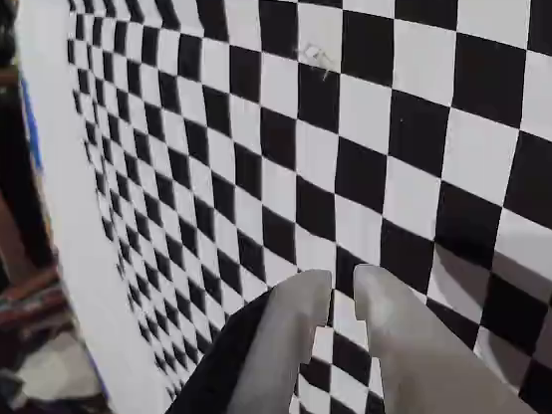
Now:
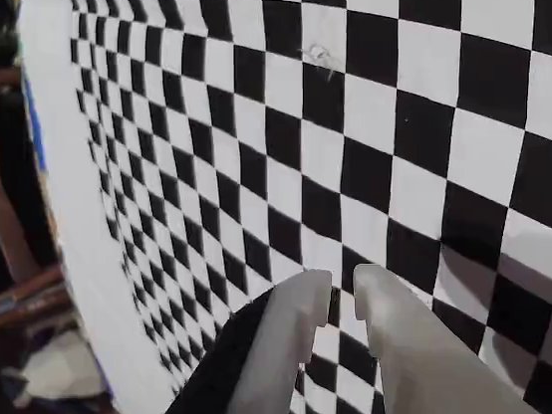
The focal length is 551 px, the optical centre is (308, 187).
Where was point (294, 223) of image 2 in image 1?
[288, 223]
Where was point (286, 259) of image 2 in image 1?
[280, 259]
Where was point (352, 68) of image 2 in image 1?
[347, 68]
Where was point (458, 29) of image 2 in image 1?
[454, 29]
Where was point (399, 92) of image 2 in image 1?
[394, 92]
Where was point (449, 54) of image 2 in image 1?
[445, 54]
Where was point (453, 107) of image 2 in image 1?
[448, 107]
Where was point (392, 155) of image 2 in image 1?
[386, 155]
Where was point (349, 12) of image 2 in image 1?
[345, 12]
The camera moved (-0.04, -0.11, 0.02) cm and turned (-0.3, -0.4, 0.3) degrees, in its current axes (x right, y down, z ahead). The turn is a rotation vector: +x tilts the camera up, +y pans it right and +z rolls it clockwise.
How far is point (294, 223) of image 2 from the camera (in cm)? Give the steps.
Match in image 1: (288, 223)
Lens distortion: small
With the camera's turn undone = (288, 223) rotated by (0.3, 0.4, -0.3) degrees = (292, 220)
Shift in y = 220 - 223 = -3 px, too small to triangulate
Depth by eye: about 20.5 cm
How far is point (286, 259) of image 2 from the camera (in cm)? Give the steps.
Match in image 1: (280, 259)
Lens distortion: small
With the camera's turn undone = (280, 259) rotated by (0.3, 0.4, -0.3) degrees = (284, 256)
Shift in y = 256 - 259 = -3 px, too small to triangulate
Depth by eye: about 21.8 cm
